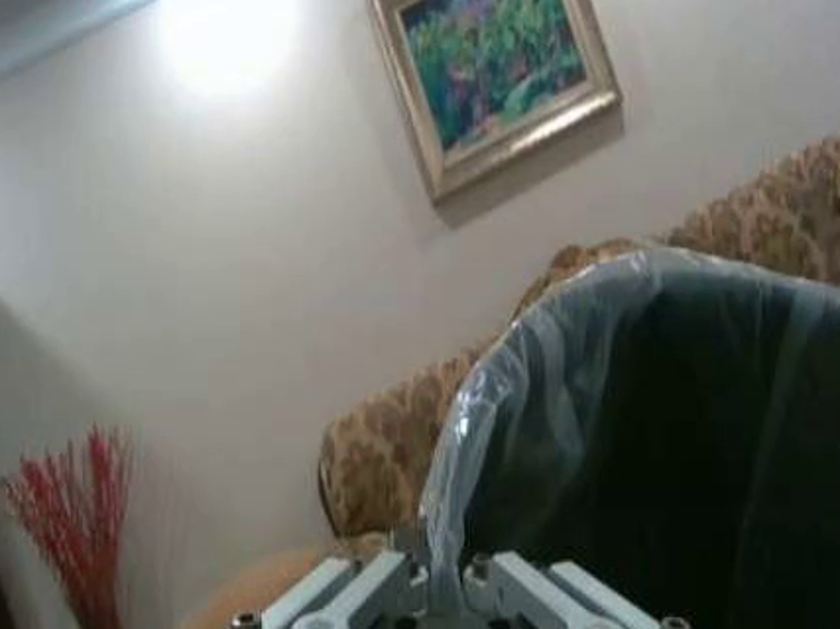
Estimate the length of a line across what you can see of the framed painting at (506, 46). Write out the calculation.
Physical size ≈ 79.2 cm
Endpoints: (396, 83), (594, 17)
Size in the image = sqrt((594 - 396)^2 + (83 - 17)^2) = 209 px
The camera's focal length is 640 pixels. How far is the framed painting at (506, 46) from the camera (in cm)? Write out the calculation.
Distance from the camera = focal length * physical size / size in the image = 640 * 79.2 / 209 = 242.5 cm
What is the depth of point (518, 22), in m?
2.442
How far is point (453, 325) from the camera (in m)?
2.371
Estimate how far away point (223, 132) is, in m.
2.370
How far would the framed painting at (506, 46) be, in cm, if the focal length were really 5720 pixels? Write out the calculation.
Distance from the camera = focal length * physical size / size in the image = 5720 * 79.2 / 209 = 2167.6 cm
